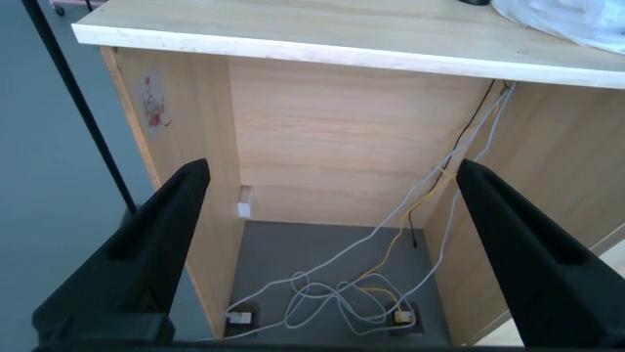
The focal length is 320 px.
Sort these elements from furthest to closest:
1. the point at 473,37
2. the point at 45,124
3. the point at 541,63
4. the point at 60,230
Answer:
the point at 45,124, the point at 60,230, the point at 473,37, the point at 541,63

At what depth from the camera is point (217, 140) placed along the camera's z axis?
2.612ft

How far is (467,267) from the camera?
1.05 meters

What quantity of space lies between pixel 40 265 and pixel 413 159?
136.2cm

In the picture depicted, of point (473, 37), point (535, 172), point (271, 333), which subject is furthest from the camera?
point (271, 333)

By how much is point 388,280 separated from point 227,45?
3.623ft

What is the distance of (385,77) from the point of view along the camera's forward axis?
904 millimetres

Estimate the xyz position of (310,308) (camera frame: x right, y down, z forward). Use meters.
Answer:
(-0.003, 0.434, 1.147)

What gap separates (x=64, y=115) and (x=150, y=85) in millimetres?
1361

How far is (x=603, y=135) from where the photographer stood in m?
0.63

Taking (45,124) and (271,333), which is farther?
(45,124)

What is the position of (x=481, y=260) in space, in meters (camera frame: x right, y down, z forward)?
(0.504, 0.229, 0.976)

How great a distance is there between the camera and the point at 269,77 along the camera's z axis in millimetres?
901

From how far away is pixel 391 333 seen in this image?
3.675 feet

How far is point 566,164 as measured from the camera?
705mm

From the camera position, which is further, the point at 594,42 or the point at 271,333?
the point at 271,333

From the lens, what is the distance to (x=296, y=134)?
1040 millimetres

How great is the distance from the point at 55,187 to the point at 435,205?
150.7 centimetres

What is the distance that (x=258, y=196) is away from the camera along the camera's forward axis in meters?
1.25

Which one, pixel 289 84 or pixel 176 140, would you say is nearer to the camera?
pixel 176 140

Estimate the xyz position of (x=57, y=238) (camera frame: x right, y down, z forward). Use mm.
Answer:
(-947, 205, 1238)

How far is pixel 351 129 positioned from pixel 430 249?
61.5 centimetres

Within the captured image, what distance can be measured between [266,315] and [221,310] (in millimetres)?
179
